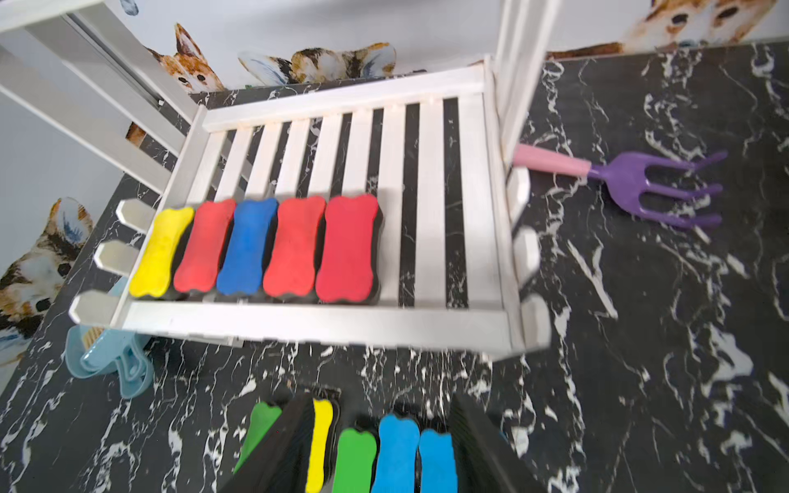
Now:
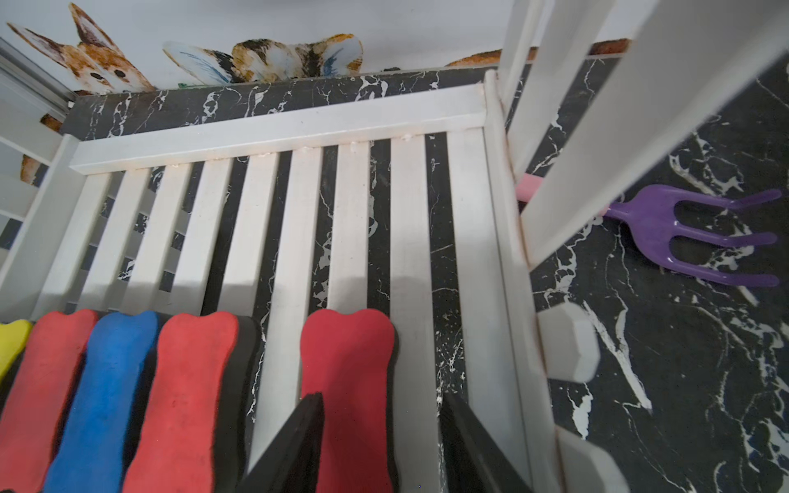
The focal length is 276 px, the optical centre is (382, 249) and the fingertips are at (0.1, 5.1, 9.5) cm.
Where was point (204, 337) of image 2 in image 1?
[306, 209]
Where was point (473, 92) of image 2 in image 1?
[476, 69]
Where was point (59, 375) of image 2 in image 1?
[218, 231]
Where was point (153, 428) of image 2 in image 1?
[279, 252]
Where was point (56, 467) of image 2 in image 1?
[222, 273]
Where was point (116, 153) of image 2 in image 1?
[233, 115]
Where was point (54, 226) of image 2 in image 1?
[193, 162]
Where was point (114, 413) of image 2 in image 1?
[254, 247]
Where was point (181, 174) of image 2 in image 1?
[276, 129]
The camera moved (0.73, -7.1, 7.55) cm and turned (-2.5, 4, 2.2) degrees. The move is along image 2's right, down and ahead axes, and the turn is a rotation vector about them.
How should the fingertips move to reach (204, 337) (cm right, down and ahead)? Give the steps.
Match in image 1: (306, 209)
Lens distortion: small
With the camera's turn undone = (306, 209) rotated by (2.5, -4, -2.2) degrees = (282, 199)
Disparity in y = 199 − 337 = -138 px
Pixels from centre = 199 − 249 = -50 px
Depth = (focal length × move down − pixels from centre × move ahead) / disparity = (276 × (-7.1) − (-50) × 7.55) / (-138) = (-1959.6 − (-377.5)) / (-138) = -1582.1 / (-138) = 11.5 cm
Right of the camera ≈ -7.4 cm
Down from the camera ≈ 3.4 cm
Offset = (right, down, depth) − fingertips = (-7.4, 3.4, 11.5) − (0.1, 5.1, 9.5) = (-7.5, -1.7, 2.0) cm
Between the fingers? no
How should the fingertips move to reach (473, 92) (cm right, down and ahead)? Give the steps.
Match in image 1: (476, 69)
Lens distortion: small, but non-square pixels can throw off triangulation
Estimated depth ≈ 15.2 cm
Right of the camera ≈ 5.0 cm
Down from the camera ≈ -8.1 cm
Offset = (right, down, depth) − fingertips = (5.0, -8.1, 15.2) − (0.1, 5.1, 9.5) = (4.9, -13.2, 5.7) cm
Between the fingers? no
